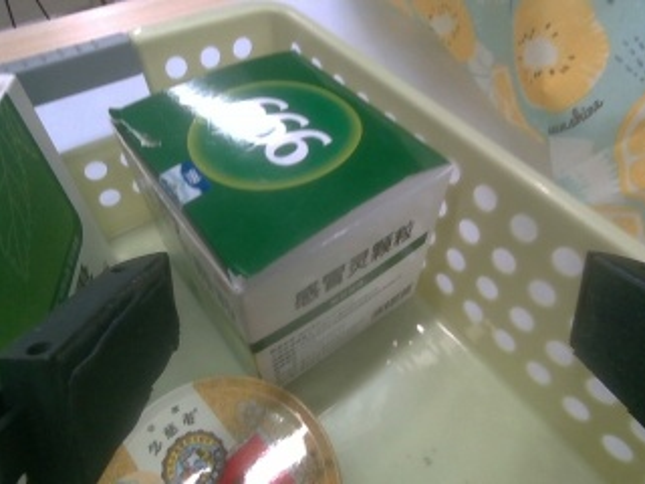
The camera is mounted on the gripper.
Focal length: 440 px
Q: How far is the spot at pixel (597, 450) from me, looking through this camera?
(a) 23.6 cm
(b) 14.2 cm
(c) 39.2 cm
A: (b)
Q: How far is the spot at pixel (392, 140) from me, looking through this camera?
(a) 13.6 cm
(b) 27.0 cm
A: (a)
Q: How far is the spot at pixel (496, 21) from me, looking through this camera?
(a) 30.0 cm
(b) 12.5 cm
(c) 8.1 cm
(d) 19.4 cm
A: (d)
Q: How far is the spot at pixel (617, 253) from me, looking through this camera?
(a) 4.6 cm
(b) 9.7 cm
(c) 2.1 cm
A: (b)
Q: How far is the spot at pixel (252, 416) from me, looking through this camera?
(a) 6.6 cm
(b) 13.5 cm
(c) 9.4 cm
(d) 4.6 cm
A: (b)
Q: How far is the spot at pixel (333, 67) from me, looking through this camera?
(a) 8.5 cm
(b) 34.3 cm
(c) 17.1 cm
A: (c)
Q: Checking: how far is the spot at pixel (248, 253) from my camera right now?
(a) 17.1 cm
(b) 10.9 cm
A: (b)
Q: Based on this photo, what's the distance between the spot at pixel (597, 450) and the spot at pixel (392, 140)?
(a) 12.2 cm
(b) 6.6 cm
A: (a)
